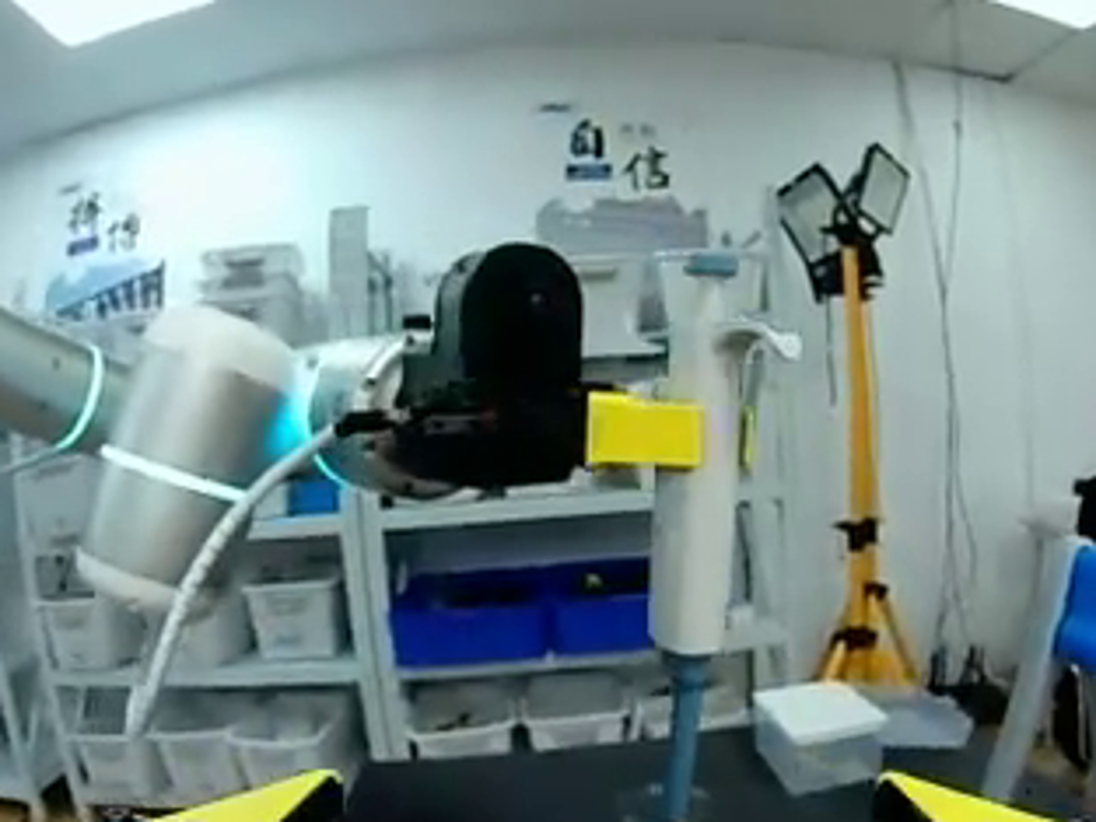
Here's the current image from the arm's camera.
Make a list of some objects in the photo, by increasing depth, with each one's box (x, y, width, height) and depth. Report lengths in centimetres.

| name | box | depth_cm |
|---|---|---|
| white storage bin | [753, 682, 133, 112] | 66.0 |
| white storage bin | [18, 455, 80, 91] | 171.9 |
| white storage bin | [39, 595, 105, 77] | 181.3 |
| white storage bin | [70, 693, 98, 112] | 184.4 |
| white storage bin | [151, 693, 94, 108] | 188.3 |
| blue storage bin | [389, 570, 161, 98] | 190.8 |
| blue storage bin | [546, 560, 105, 94] | 191.4 |
| white storage bin | [228, 693, 129, 94] | 194.4 |
| white storage bin | [242, 567, 105, 94] | 195.5 |
| white storage bin | [410, 686, 105, 73] | 214.3 |
| white storage bin | [522, 672, 105, 80] | 216.2 |

